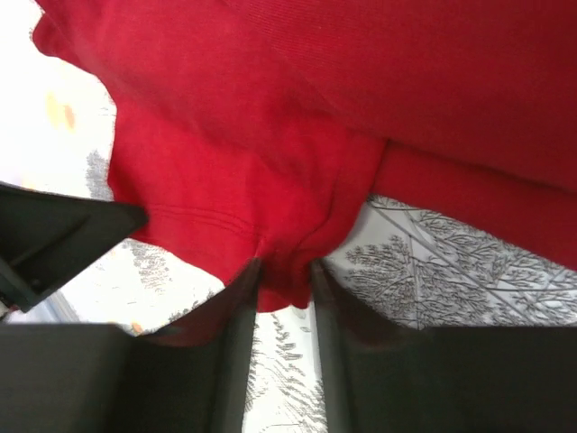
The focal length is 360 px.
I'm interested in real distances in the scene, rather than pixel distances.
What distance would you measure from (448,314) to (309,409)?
0.311ft

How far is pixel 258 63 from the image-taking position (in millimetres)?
119

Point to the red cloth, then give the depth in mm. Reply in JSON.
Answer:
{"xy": [284, 279], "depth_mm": 157}

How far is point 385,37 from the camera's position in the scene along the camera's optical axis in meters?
0.087

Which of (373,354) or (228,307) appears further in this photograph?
(228,307)

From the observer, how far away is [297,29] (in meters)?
0.098

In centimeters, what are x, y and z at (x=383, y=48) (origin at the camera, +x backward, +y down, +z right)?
(-8.7, -4.3, 2.4)

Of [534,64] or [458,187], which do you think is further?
[458,187]

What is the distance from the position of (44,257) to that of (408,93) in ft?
0.671

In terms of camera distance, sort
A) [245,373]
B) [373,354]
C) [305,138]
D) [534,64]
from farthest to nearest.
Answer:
[305,138] > [245,373] > [534,64] > [373,354]

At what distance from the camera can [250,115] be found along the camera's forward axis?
0.420 feet

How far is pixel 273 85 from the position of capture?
0.387 feet

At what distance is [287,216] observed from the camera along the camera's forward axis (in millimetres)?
148

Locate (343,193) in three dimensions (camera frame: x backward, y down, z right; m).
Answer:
(-0.126, -0.010, 0.019)

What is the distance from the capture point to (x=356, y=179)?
121 millimetres

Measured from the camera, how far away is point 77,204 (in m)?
0.209

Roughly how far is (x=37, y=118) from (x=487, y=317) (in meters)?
0.424
